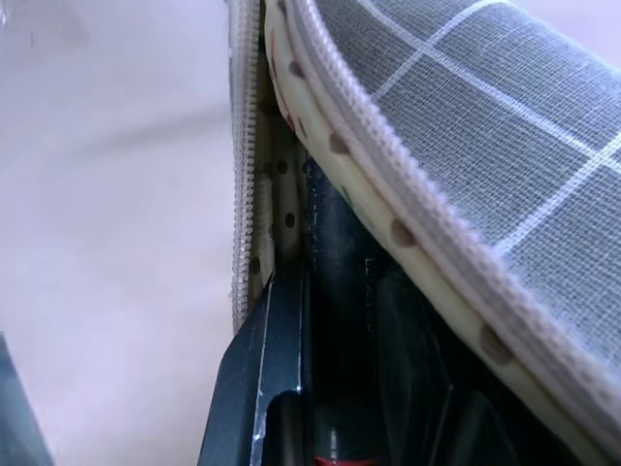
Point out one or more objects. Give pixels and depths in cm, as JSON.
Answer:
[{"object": "red marker", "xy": [340, 449], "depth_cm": 8.0}]

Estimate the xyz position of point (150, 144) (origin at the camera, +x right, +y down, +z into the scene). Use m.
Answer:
(-0.063, -0.036, 0.155)

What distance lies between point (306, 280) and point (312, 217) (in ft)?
0.044

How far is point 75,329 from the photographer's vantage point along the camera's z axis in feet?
0.467

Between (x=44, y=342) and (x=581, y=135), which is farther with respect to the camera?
(x=44, y=342)

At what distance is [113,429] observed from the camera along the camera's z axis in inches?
5.48

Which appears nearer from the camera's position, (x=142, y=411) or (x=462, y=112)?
(x=462, y=112)

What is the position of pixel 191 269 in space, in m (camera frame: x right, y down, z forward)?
(-0.044, 0.014, 0.148)

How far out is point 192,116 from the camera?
15.8 centimetres

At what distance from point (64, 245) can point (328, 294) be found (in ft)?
0.385

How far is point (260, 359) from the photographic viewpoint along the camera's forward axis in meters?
0.061

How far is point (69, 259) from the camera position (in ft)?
0.477

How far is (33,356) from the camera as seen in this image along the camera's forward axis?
14.0 centimetres

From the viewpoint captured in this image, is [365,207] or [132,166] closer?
[365,207]

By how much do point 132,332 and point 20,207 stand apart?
0.066 m

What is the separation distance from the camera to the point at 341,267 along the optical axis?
8.0 centimetres

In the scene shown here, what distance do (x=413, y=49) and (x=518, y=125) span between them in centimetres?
2.4

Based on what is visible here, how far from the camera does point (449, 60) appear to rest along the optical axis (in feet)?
0.229
